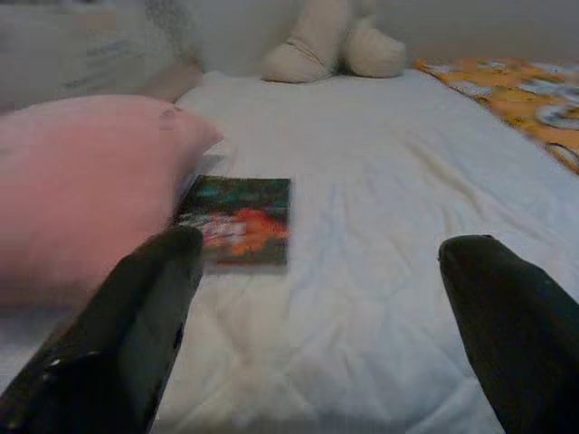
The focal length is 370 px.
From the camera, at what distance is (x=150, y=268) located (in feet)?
0.243

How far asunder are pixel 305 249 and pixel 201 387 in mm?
181

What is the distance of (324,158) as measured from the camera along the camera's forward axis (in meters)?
0.646

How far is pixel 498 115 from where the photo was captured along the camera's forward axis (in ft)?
2.636

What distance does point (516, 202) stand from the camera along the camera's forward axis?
50.3cm

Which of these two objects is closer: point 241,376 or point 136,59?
point 241,376

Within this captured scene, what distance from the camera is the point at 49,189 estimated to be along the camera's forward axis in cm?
31.6

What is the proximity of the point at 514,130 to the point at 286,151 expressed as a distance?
452mm

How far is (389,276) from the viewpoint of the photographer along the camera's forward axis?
1.271ft

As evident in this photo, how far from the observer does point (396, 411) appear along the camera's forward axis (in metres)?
0.306

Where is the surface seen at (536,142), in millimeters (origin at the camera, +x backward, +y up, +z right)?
(-668, 137, 443)

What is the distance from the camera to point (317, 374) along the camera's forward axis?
315 millimetres

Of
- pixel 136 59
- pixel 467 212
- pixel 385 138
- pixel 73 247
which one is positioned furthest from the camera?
pixel 136 59

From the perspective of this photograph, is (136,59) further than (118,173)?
Yes

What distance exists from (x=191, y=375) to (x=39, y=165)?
231 millimetres

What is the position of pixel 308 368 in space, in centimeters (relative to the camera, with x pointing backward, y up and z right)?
(-31.8, -12.9, 1.4)

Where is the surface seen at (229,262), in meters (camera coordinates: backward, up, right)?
(-0.377, -0.046, -0.064)

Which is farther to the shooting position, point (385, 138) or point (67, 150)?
point (385, 138)

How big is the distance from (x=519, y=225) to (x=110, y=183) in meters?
0.468

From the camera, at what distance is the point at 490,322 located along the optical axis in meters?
0.076

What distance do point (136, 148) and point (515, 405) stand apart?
408 mm

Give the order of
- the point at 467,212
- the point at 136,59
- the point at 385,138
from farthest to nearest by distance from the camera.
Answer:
1. the point at 136,59
2. the point at 385,138
3. the point at 467,212

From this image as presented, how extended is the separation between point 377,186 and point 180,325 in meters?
0.497
